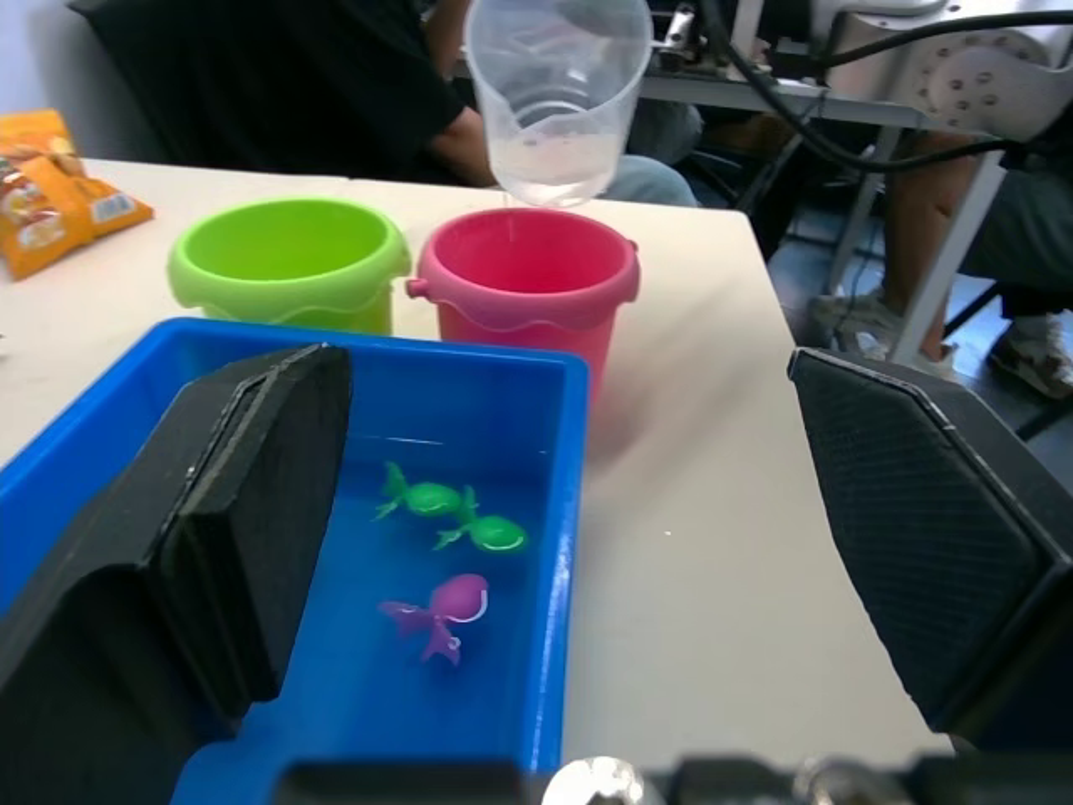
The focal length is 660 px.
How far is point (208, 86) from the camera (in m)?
0.843
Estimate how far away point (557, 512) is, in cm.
22.2
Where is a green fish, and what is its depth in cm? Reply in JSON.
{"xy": [426, 498], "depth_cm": 29.8}
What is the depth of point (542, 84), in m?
0.361
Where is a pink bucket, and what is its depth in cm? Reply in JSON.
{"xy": [515, 277], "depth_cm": 40.2}
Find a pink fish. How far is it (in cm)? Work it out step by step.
Pixel: (460, 599)
Opposite edges: (432, 594), (457, 663)
Apparent size = sqrt((457 - 432)^2 + (663 - 594)^2) = 73 px
Real size ≈ 2.8 cm
Depth = focal length * real size / apparent size = 660 * 2.8 / 73 = 25.3 cm
